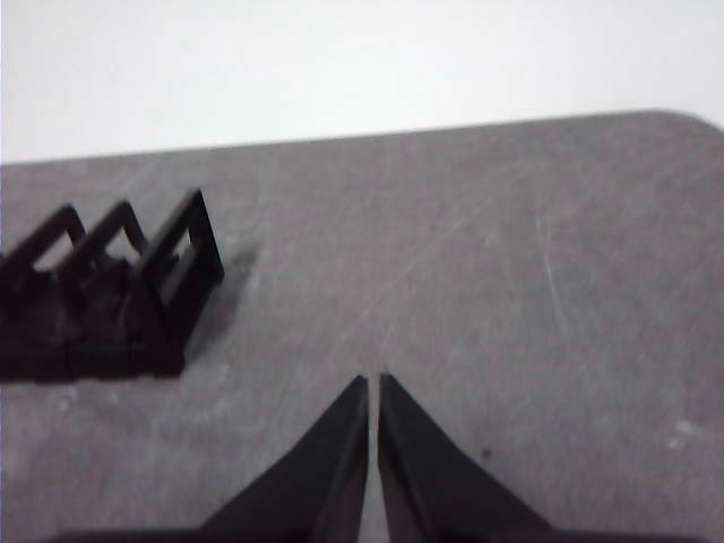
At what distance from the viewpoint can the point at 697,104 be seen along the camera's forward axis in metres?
0.69

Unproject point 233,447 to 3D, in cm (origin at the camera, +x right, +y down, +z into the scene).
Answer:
(-7.2, 9.4, 27.0)

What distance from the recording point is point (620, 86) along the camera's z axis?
0.68 meters

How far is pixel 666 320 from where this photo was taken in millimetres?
330

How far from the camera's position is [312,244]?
45.0cm

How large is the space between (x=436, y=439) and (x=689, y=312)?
315mm

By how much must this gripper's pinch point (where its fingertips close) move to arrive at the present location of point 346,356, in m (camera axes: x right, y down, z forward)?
(-0.016, 0.026, 0.200)

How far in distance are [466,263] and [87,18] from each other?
22.09 inches

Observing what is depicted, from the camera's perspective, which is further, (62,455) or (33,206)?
(33,206)

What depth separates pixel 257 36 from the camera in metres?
0.64

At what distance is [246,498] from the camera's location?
0.242ft

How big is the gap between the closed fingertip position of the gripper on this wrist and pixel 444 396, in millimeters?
176

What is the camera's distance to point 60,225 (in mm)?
360

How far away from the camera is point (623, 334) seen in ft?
1.06

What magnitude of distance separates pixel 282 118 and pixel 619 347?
53.0cm

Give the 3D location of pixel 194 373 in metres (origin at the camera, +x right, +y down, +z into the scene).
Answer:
(-0.111, 0.065, 0.320)

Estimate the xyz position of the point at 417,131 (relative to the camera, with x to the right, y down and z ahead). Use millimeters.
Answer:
(64, -188, 693)

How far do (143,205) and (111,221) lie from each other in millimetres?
208

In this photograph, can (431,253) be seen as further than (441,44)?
No

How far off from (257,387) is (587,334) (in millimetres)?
209

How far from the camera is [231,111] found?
2.247 feet

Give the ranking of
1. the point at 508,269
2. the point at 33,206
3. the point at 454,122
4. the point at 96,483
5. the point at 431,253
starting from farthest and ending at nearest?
1. the point at 454,122
2. the point at 33,206
3. the point at 431,253
4. the point at 508,269
5. the point at 96,483

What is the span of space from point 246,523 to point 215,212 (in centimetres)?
48.3

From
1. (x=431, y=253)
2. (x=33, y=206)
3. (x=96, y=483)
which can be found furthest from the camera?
(x=33, y=206)

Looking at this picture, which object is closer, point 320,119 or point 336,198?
point 336,198

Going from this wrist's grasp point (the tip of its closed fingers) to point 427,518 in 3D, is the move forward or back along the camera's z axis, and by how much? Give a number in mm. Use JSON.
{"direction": "back", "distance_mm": 55}

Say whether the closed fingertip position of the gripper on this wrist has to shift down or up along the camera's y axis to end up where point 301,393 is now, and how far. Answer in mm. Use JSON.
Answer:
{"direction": "down", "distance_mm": 43}
